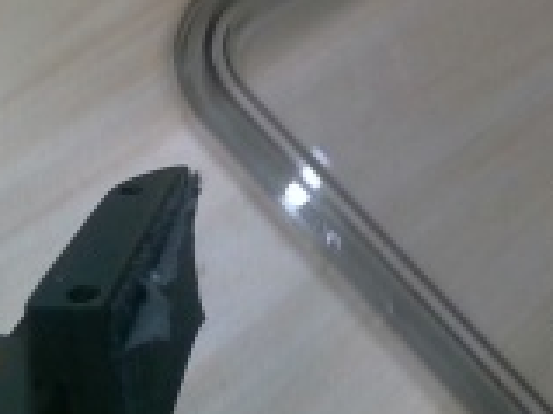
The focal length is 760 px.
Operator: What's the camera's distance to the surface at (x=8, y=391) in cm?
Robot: around 6.6 centimeters
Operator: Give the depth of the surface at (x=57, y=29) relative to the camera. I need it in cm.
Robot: around 18.1 centimeters
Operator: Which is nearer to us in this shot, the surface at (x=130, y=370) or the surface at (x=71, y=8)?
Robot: the surface at (x=130, y=370)
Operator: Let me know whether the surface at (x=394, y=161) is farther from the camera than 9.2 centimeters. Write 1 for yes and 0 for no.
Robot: 1
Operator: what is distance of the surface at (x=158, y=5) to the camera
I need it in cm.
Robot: around 19.0 centimeters
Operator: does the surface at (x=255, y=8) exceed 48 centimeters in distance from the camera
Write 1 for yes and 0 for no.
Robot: 0
